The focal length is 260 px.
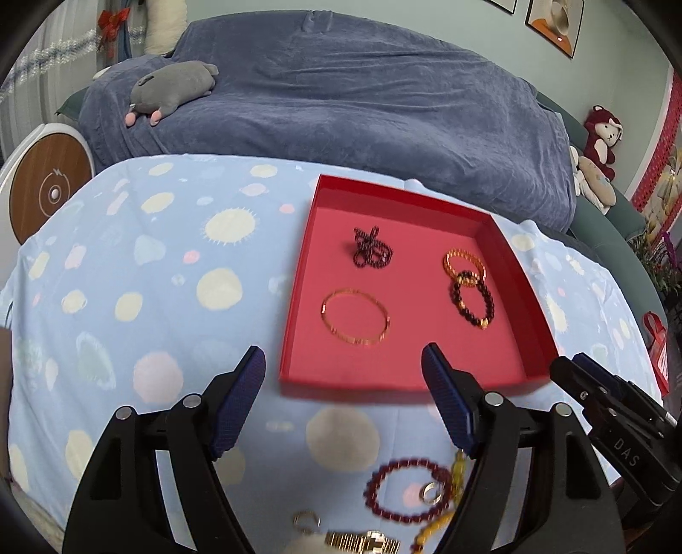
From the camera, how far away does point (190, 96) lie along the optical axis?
0.741m

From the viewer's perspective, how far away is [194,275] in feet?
0.740

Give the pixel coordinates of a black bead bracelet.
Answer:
[472, 301]

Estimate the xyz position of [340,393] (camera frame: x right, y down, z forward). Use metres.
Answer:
(-0.001, 0.071, 0.149)

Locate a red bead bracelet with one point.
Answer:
[409,490]

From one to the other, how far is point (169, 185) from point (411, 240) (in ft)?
1.184

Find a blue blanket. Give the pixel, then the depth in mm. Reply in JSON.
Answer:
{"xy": [341, 94], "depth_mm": 916}

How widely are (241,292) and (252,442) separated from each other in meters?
0.129

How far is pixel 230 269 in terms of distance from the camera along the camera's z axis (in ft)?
0.781

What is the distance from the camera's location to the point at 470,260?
30.9cm

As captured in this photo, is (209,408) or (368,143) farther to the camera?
(368,143)

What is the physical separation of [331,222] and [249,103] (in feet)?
2.796

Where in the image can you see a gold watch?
(362, 541)

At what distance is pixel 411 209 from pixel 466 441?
0.295 m

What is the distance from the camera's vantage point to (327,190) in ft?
0.996

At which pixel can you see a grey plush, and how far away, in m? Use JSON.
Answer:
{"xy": [171, 88], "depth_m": 0.630}

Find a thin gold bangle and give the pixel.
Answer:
[356, 316]

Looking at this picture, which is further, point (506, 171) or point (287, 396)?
point (506, 171)

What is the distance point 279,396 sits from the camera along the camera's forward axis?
170 mm

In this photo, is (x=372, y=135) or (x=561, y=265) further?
(x=372, y=135)

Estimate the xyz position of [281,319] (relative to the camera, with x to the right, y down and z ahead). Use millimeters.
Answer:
(-50, 36, 214)

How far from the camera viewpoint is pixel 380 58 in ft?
2.878

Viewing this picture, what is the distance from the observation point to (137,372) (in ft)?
0.494
